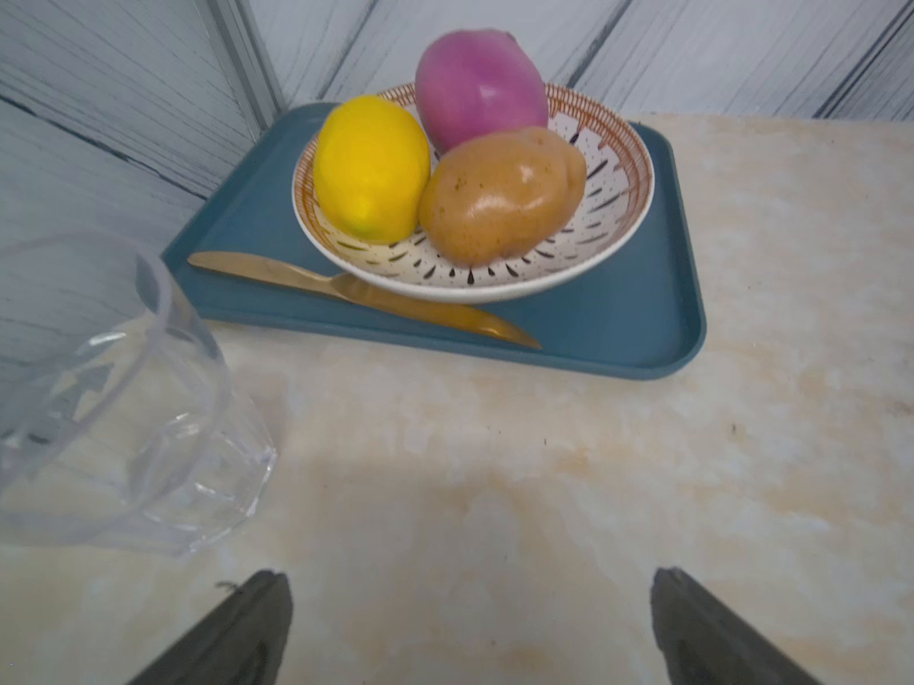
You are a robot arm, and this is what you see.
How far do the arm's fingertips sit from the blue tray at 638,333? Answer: That's about 5.8 in.
